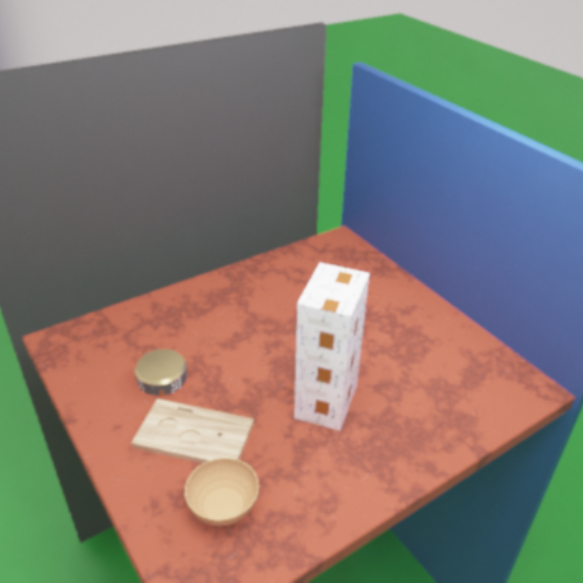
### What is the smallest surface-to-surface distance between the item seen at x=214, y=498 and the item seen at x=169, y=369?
185mm

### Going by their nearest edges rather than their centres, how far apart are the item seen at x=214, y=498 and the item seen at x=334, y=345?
140mm

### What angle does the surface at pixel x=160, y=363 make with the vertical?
90°

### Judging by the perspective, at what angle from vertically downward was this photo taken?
53°

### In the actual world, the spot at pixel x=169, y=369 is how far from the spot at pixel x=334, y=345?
313mm

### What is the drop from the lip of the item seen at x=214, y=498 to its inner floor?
39mm

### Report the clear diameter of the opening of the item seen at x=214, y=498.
97mm

